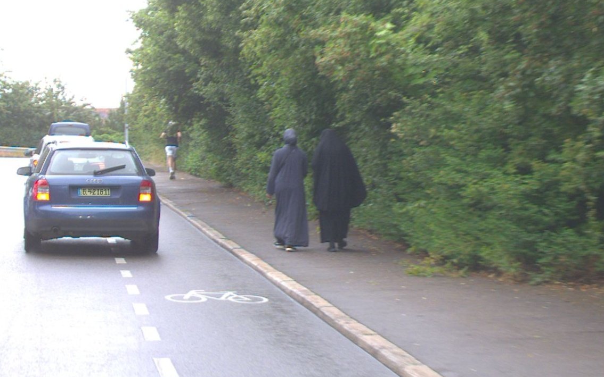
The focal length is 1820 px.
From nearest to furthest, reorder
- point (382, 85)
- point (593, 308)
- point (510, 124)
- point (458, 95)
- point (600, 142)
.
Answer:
1. point (593, 308)
2. point (600, 142)
3. point (510, 124)
4. point (458, 95)
5. point (382, 85)

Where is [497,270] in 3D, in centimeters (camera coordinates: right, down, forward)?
(210, 88, 1976)

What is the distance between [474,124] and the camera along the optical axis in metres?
20.4

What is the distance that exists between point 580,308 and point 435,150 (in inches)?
195

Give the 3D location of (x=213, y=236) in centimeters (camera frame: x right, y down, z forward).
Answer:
(-130, 70, 2692)

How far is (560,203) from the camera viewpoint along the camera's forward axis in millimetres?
18960

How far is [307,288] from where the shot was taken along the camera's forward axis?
58.3ft

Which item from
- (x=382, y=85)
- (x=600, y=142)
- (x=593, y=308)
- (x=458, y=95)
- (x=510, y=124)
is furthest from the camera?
(x=382, y=85)

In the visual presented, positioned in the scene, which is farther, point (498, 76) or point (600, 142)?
point (498, 76)

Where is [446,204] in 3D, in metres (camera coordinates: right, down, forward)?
(1.66, 0.18, 21.05)

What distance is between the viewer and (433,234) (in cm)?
2150

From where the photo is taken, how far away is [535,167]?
1954 centimetres

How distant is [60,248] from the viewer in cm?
2338

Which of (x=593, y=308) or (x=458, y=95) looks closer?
(x=593, y=308)

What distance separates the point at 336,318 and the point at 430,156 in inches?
310

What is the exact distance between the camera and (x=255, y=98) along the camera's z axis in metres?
36.8

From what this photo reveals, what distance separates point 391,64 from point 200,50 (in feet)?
79.1

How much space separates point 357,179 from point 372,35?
247 centimetres

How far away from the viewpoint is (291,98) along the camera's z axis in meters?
35.1

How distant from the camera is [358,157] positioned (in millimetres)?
23149

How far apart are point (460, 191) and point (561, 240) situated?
2.11 m

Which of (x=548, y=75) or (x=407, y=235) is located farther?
(x=407, y=235)

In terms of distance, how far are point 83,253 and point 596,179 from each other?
7056mm
